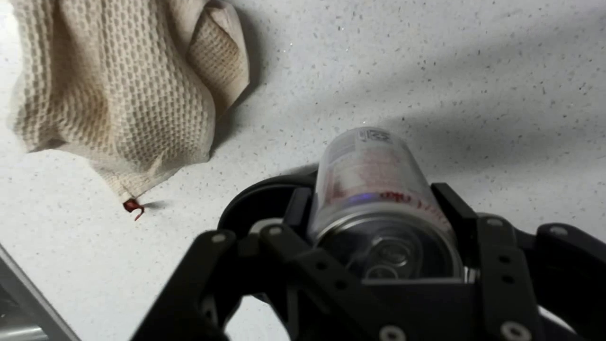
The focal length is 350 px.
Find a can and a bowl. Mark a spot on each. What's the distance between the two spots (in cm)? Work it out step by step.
Can: at (369, 170), depth ≈ 14.5 cm
Bowl: at (253, 203), depth ≈ 24.2 cm
Gap in the image plane ≈ 6.7 cm
Depth gap = 24.2 − 14.5 = 9.7 cm
Straight-line distance = √(gap in the image plane² + depth gap²) = √(6.7² + 9.7²) = 11.8 cm
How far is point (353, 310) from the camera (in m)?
0.08
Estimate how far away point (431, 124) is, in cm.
27.2
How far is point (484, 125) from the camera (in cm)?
26.7
